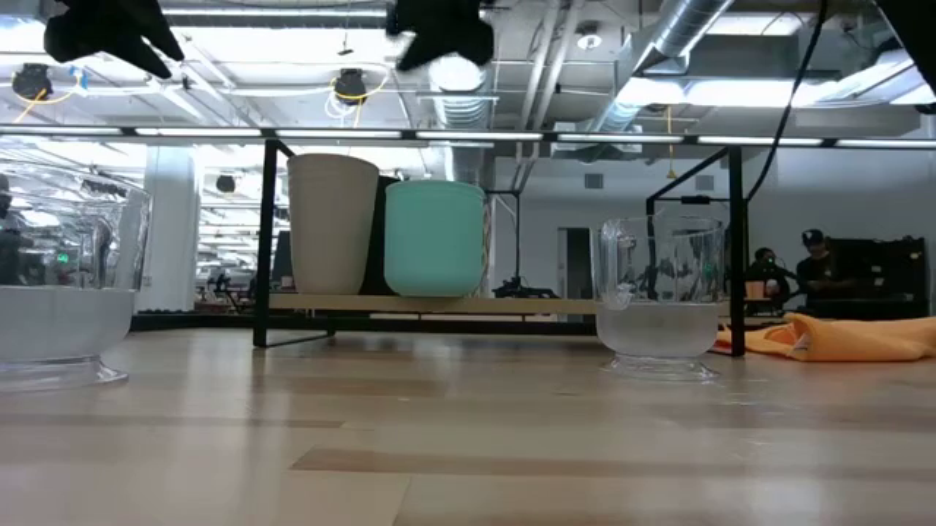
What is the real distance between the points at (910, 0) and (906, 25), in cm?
1.9
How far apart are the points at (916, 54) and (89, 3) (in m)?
0.739
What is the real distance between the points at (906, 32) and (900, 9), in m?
0.019
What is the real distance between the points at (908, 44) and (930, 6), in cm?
3.2
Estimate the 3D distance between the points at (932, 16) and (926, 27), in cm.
0.8
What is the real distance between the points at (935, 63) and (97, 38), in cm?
73.3
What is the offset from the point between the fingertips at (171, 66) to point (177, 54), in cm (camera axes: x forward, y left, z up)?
-1.1, -1.3, 0.7
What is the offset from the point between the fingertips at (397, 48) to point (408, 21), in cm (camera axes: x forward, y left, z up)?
-2.8, -1.3, 0.7
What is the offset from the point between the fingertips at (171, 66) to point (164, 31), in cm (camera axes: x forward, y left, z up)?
-2.0, -0.5, 2.5
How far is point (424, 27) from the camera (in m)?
0.400
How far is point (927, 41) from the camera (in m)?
0.380
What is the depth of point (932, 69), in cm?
38.7
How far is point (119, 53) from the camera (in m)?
0.463
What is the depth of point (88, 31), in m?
0.448
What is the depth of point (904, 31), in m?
0.392
